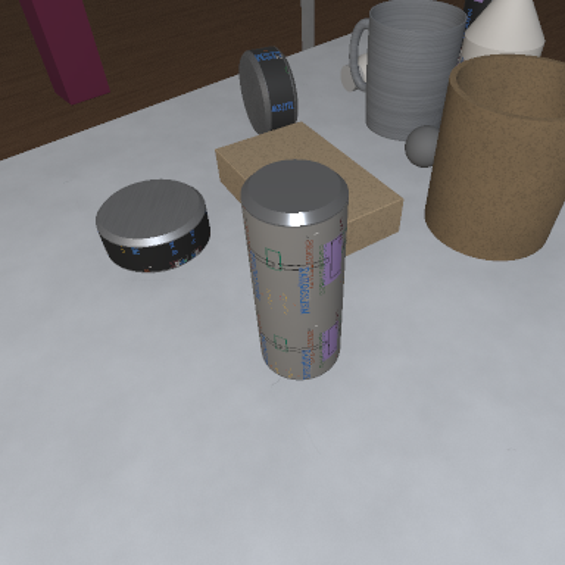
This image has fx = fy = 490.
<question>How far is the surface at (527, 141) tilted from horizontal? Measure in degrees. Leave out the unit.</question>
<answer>90</answer>
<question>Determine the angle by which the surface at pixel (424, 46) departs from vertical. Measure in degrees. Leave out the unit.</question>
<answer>1</answer>
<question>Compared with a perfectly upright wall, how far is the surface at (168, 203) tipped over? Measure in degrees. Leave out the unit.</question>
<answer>90</answer>
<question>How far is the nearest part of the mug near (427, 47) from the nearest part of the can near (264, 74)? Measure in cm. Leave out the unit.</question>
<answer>8</answer>
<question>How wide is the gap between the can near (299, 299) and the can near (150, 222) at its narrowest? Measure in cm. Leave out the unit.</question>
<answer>10</answer>
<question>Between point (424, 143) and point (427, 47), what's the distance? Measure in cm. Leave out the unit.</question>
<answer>9</answer>
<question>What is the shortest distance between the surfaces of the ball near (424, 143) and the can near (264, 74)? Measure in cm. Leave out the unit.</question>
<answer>11</answer>
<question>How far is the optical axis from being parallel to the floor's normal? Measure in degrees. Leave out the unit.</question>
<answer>44</answer>
